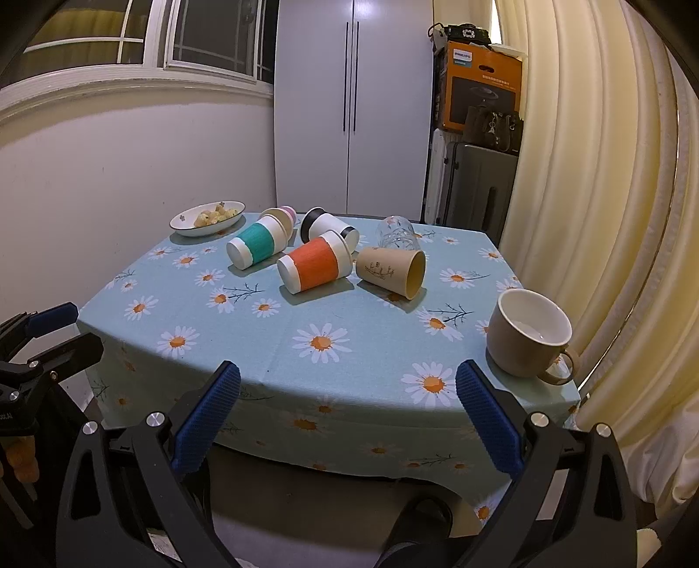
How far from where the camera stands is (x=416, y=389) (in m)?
0.25

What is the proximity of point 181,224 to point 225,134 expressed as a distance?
0.80 metres

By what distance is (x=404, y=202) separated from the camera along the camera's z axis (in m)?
1.69

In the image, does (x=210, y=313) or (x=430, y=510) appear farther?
(x=430, y=510)

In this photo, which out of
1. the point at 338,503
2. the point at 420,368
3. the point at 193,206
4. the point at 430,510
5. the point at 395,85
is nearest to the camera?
the point at 420,368

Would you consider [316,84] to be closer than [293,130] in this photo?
Yes

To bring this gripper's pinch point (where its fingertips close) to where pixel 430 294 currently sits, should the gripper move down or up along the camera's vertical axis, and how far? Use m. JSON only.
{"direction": "up", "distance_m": 0.031}

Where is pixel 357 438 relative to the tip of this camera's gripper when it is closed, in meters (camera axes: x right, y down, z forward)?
(0.012, 0.137, 0.151)

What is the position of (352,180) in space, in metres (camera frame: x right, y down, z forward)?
(0.040, -0.722, 1.655)

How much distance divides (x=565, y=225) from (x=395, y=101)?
119.5 centimetres

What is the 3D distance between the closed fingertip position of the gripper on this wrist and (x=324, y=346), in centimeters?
17.6

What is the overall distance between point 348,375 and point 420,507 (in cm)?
43.0

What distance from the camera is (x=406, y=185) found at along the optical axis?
5.316 feet

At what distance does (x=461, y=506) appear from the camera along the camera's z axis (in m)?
0.42

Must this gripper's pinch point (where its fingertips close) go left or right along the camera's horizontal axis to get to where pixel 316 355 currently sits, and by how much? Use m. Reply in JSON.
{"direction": "left", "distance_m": 0.034}

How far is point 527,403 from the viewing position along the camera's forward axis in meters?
0.22

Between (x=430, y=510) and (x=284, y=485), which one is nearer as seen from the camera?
(x=430, y=510)

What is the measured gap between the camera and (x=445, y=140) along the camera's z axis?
4.107ft

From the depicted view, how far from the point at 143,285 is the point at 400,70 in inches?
67.23

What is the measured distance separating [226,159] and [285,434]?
51.74 inches

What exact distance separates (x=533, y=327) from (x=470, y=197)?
1045 mm

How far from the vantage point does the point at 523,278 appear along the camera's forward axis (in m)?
1.07

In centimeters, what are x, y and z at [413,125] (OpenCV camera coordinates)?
(41.5, -101.8, 139.5)

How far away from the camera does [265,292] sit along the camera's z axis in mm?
387

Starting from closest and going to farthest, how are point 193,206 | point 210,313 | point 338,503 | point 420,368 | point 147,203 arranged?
point 420,368 → point 210,313 → point 338,503 → point 147,203 → point 193,206

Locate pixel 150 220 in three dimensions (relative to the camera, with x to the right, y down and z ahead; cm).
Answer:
(-69.9, -25.1, 74.9)

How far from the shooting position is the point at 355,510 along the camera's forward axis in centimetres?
44.0
